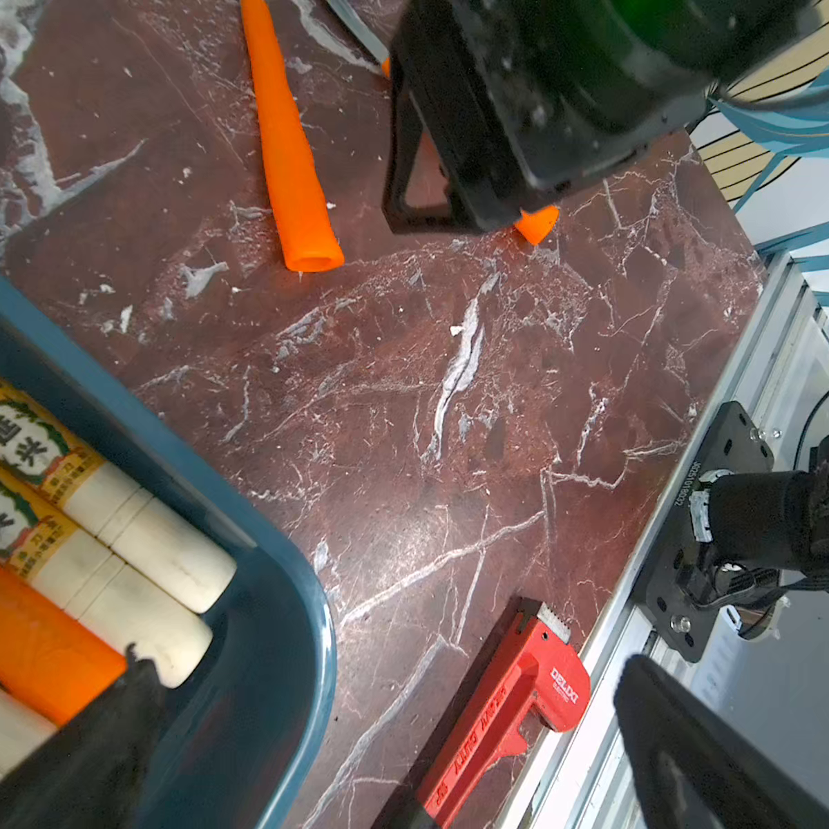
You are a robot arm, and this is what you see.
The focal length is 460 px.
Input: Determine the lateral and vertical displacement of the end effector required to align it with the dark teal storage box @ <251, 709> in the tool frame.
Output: 0.052 m to the left and 0.083 m down.
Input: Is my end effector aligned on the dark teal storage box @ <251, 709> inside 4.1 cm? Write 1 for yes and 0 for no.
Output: 0
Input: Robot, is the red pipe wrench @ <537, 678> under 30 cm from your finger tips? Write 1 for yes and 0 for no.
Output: 1
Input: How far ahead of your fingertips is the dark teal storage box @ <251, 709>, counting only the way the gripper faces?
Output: About 0.046 m.
